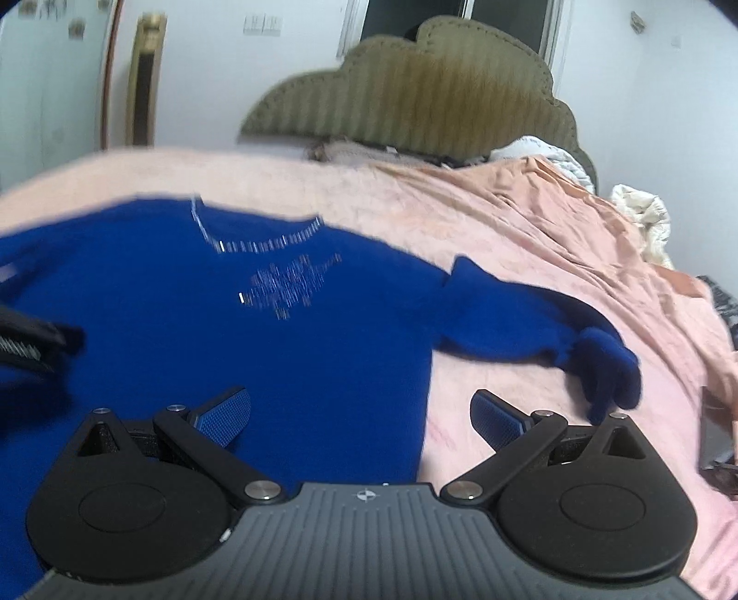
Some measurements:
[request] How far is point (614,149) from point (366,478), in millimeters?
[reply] 2374 millimeters.
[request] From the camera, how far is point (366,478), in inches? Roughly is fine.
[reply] 6 inches.
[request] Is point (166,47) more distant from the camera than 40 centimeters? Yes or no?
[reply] Yes.
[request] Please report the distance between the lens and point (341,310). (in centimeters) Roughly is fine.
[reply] 26 centimeters.
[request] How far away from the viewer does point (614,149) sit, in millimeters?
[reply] 1568 millimeters.
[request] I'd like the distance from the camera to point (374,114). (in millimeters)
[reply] 1349 millimeters.
